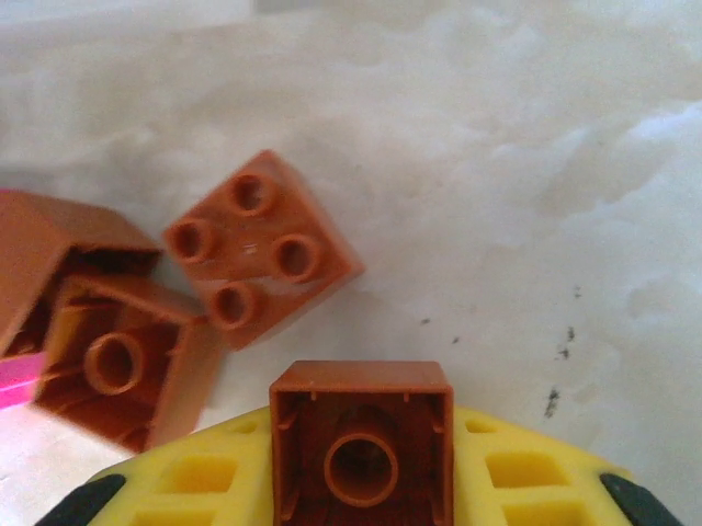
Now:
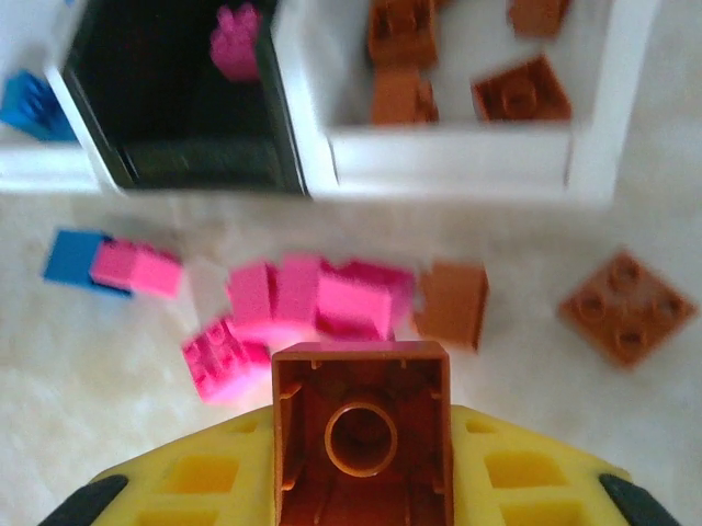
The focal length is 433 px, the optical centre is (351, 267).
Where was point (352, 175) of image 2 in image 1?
out of view
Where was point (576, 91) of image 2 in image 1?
out of view
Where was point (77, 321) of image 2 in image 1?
out of view
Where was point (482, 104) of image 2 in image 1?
out of view
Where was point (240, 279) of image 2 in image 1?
out of view
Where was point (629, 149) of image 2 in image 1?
out of view
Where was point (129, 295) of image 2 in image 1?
out of view
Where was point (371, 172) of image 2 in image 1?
out of view
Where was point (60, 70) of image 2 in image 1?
out of view
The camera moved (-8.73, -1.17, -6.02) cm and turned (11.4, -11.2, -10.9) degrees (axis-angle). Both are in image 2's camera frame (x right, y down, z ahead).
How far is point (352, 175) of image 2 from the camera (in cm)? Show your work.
Match in image 1: out of view, so can't triangulate
Depth by eye ≈ 18.2 cm
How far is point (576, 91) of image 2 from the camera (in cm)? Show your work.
Match in image 1: out of view, so can't triangulate
Depth by eye ≈ 19.2 cm
